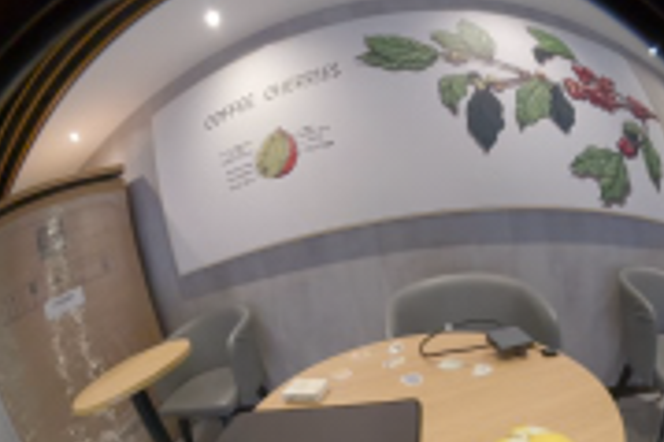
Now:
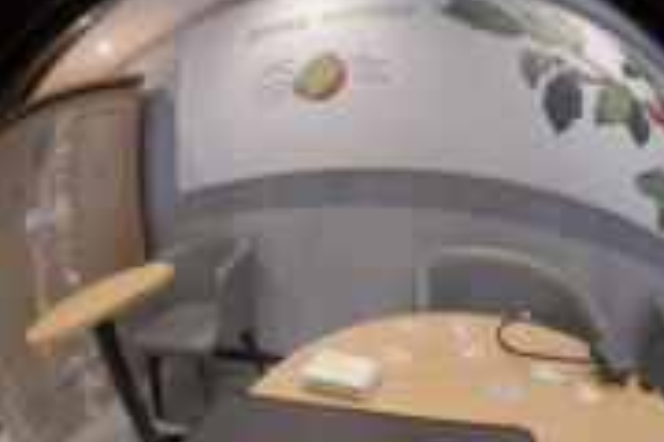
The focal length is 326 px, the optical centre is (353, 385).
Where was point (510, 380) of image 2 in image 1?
[417, 374]
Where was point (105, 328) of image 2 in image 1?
[142, 398]
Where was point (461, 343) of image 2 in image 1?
[390, 358]
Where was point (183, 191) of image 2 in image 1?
[184, 273]
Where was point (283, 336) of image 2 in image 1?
hidden
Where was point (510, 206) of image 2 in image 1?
[461, 232]
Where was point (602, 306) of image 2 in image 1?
[569, 297]
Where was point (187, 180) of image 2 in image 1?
[185, 262]
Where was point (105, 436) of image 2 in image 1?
out of view
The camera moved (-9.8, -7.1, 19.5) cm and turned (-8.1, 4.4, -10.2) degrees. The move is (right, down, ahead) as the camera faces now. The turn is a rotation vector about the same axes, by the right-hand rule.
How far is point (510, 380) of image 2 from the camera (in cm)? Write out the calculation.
Same point in image 1: (417, 374)
Lens distortion: too large to triangulate
Estimated depth ≈ 32.6 cm
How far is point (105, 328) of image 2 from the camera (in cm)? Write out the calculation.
Same point in image 1: (142, 398)
Lens distortion: too large to triangulate
Estimated depth ≈ 74.6 cm
